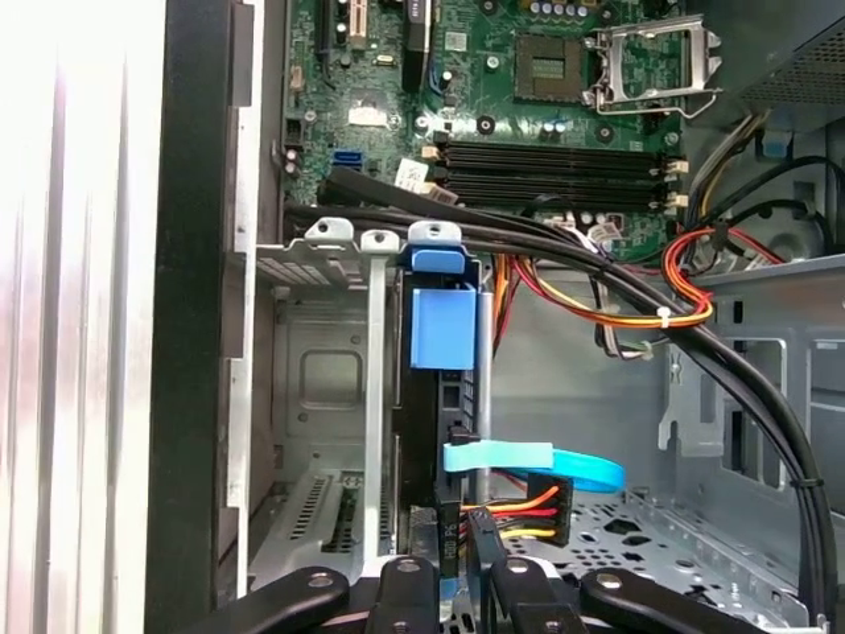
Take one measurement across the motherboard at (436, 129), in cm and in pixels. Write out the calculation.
True size ≈ 24.4 cm
Opposite edges: (284, 129), (680, 129)
Apparent size = 680 - 284 = 396 px
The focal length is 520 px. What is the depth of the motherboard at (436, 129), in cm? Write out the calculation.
Distance = focal length · true size / apparent size = 520 · 24.4 / 396 = 32.0 cm
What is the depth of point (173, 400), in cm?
14.8
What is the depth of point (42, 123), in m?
0.31
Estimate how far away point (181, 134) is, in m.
0.15
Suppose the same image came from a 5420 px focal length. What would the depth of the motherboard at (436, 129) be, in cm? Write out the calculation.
Distance = focal length · true size / apparent size = 5420 · 24.4 / 396 = 334.0 cm
